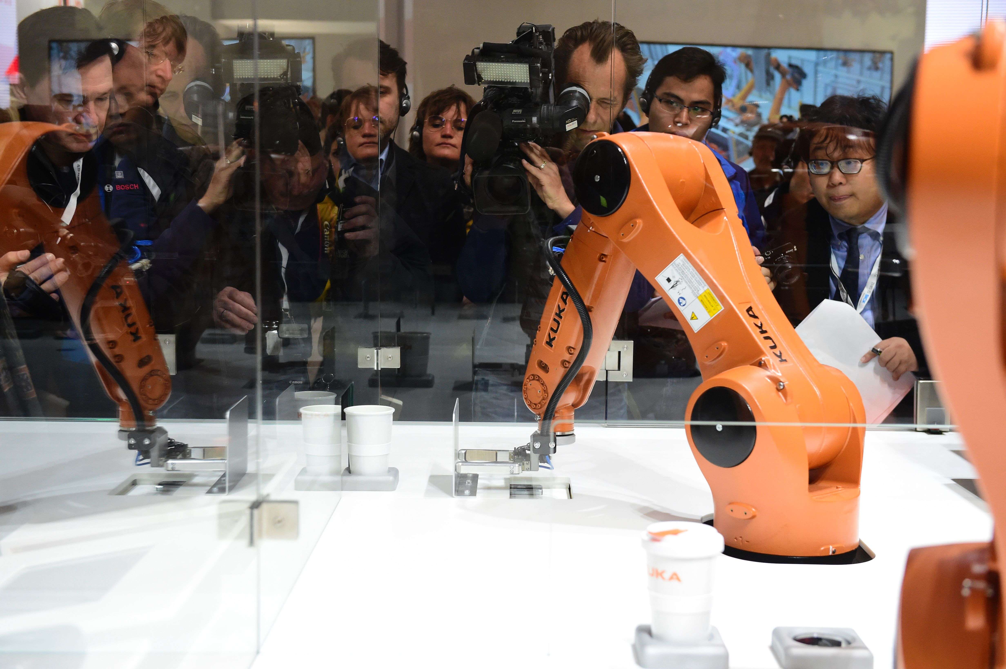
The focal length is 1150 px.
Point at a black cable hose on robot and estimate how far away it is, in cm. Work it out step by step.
Pixel: (582, 347)
Endpoints: (550, 435), (568, 238)
Apparent span = sqrt((568 - 550)^2 + (435 - 238)^2) = 198 px
Physical span ≈ 26.9 cm
Depth = focal length * physical span / apparent span = 1150 * 26.9 / 198 = 156.2 cm
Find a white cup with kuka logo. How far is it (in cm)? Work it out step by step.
Pixel: (681, 579)
Endpoints: (680, 643), (681, 521)
Apparent span = sqrt((681 - 680)^2 + (643 - 521)^2) = 122 px
Physical span ≈ 11.5 cm
Depth = focal length * physical span / apparent span = 1150 * 11.5 / 122 = 108.4 cm
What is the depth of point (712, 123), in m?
1.71
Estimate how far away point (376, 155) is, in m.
1.87
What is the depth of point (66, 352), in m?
0.91
